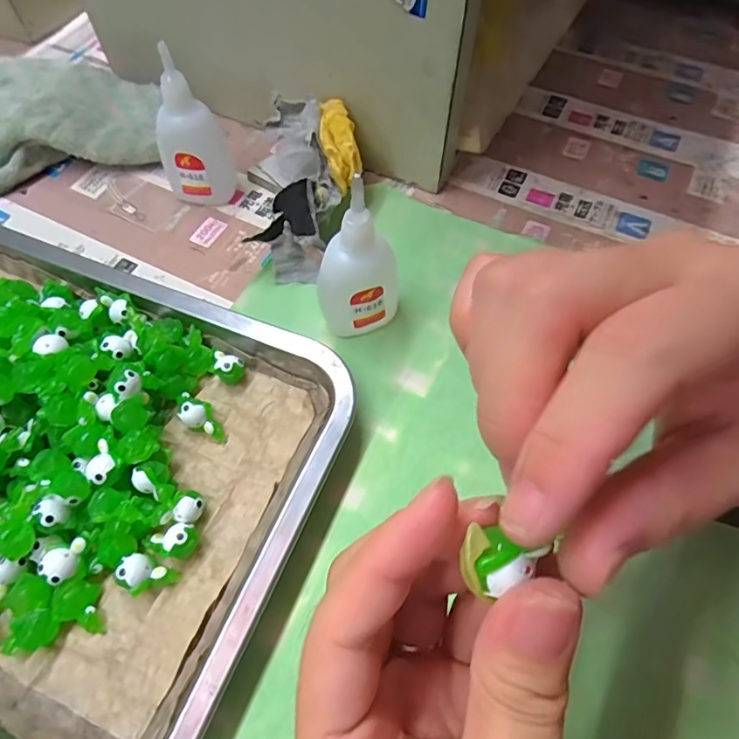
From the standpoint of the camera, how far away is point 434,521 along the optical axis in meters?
0.114

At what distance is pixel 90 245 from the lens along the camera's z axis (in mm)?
335

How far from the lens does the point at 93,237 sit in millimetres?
338

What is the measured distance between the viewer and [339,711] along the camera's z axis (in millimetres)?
115

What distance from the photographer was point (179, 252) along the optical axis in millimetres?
332

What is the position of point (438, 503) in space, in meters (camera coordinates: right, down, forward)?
(0.015, 0.030, 0.115)

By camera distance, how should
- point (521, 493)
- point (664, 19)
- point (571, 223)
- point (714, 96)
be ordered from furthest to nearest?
1. point (664, 19)
2. point (714, 96)
3. point (571, 223)
4. point (521, 493)

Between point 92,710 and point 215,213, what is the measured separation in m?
0.279

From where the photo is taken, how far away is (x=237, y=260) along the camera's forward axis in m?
0.329

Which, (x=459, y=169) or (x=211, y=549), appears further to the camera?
(x=459, y=169)

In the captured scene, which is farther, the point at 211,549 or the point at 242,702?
the point at 211,549

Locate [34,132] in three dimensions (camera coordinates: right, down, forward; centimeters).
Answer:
(-21.8, -15.4, 33.8)

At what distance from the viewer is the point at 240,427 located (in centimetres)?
26.9

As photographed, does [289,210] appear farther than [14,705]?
Yes

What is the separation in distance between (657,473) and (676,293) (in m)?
0.039

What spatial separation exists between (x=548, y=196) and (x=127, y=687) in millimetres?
361

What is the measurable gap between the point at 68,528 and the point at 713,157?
0.450 m

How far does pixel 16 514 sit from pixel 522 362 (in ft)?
0.739

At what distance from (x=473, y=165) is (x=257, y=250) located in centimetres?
16.5

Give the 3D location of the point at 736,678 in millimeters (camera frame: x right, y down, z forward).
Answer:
(150, 126, 212)

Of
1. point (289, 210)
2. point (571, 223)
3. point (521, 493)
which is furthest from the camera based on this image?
point (571, 223)

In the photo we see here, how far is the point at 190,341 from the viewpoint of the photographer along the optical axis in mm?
279

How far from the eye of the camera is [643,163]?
14.22 inches
